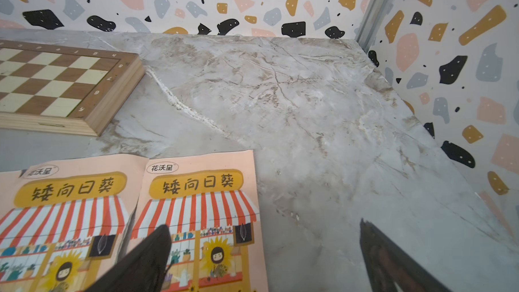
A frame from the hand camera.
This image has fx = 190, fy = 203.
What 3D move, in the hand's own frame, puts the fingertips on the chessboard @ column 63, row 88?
9.3 in left, 0.9 in up, 5.9 in forward
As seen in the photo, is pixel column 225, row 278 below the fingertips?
Yes
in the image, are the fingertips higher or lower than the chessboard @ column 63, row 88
Lower
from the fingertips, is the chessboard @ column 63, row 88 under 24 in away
Yes
